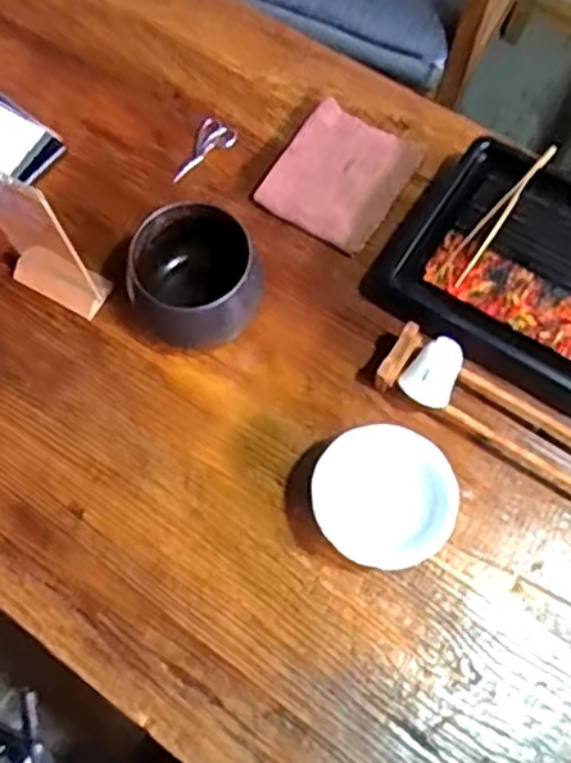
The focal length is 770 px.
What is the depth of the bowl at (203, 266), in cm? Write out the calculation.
Endpoints: (197, 201), (197, 349)
Physical size ≈ 14.7 cm
Size in pixels = 349 - 201 = 148 px
Distance = focal length * physical size / size in pixels = 770 * 14.7 / 148 = 76.5 cm
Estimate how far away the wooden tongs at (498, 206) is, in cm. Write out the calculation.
Endpoints: (551, 145), (449, 288)
Physical size ≈ 17.1 cm
Size in pixels = sqrt((551 - 449)^2 + (288 - 145)^2) = 176 px
Distance = focal length * physical size / size in pixels = 770 * 17.1 / 176 = 74.8 cm
